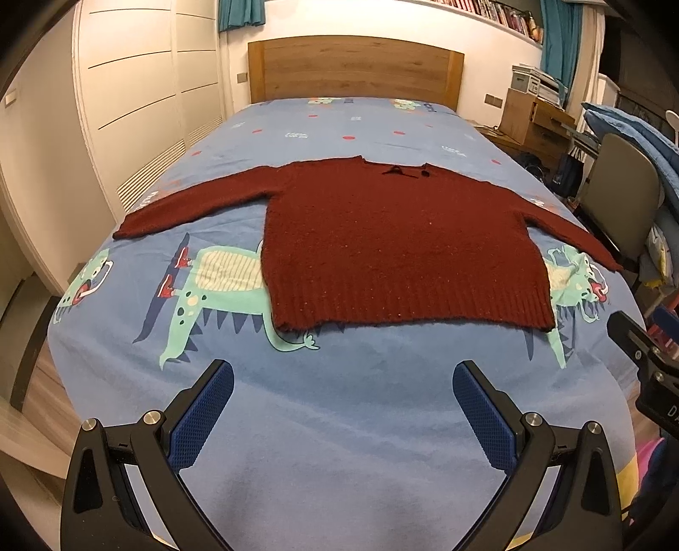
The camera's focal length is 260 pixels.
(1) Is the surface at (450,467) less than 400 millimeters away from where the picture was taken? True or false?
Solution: true
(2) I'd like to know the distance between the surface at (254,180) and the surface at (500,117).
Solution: 2053 millimeters
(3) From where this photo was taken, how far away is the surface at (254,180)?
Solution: 517 millimeters
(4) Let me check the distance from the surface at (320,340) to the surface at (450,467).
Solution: 210 millimeters
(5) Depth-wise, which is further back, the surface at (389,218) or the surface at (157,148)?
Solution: the surface at (157,148)
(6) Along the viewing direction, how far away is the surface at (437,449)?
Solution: 223 millimeters
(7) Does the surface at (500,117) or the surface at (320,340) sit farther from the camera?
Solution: the surface at (500,117)
